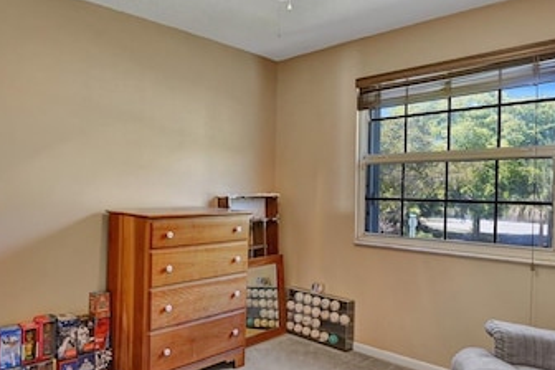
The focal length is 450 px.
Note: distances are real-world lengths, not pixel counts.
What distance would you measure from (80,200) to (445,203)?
251 centimetres

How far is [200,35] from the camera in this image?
351cm

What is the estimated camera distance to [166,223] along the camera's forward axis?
2638mm

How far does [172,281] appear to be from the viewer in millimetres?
2685

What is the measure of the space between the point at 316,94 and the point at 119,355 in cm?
259

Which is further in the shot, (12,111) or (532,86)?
(532,86)

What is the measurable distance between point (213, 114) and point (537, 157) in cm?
225

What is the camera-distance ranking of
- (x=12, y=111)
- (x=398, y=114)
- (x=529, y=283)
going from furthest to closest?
(x=398, y=114)
(x=529, y=283)
(x=12, y=111)

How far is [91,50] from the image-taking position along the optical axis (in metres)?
2.83

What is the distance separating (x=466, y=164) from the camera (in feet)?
10.6

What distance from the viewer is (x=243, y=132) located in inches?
155

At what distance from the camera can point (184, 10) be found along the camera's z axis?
2990 mm

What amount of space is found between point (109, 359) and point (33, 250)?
0.87 m

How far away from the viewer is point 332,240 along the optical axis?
149 inches

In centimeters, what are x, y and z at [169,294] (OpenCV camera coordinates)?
(-68, 68, 266)

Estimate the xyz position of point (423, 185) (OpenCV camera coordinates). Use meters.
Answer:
(1.03, 0.01, 3.42)

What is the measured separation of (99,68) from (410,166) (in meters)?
2.34

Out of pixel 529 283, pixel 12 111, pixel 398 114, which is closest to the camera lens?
pixel 12 111

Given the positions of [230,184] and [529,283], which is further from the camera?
[230,184]

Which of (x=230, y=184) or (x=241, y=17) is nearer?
(x=241, y=17)

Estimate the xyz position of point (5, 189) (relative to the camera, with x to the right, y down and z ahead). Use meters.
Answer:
(-1.60, 0.03, 2.43)

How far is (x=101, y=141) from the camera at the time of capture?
114 inches

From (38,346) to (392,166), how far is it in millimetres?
2752
